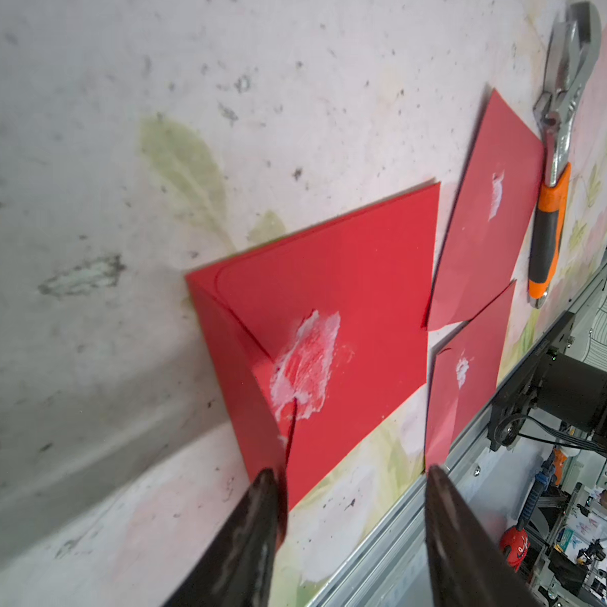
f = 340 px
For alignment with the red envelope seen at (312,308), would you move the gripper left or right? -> left
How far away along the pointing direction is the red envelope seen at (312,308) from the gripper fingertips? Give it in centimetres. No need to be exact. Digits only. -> 4
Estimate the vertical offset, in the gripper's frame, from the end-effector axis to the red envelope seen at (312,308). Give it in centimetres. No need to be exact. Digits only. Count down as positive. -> -3
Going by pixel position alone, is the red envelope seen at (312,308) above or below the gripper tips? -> above
